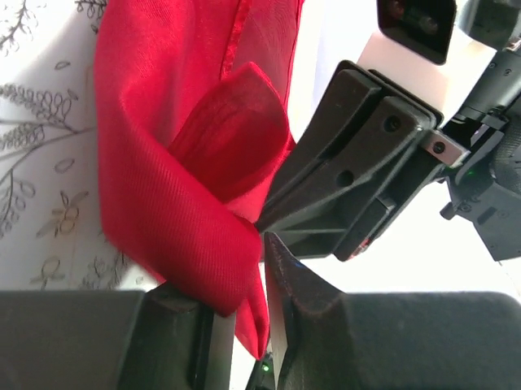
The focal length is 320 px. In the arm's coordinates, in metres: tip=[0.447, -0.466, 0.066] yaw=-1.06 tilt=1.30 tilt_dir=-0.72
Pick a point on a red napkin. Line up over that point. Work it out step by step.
Red napkin: at (192, 73)
Going straight down, the gripper lands at: (172, 221)
Error right in the image ≈ 0.022 m
Error up in the image ≈ 0.067 m
Image right, in the arm's axes = (cos(yaw), sin(yaw)) = (cos(-1.06), sin(-1.06)) = (0.489, -0.872)
Image up, in the arm's axes = (-sin(yaw), cos(yaw)) = (0.872, 0.489)
Move = error right × image right + error up × image up = 0.022 × (0.489, -0.872) + 0.067 × (0.872, 0.489) = (0.069, 0.014) m
Target = tip + move = (0.447, -0.466) + (0.069, 0.014) = (0.516, -0.452) m
Distance to move = √(0.069² + 0.014²) = 0.070 m
Lined up already (within 0.02 m)? 0.070 ≥ 0.02, so no
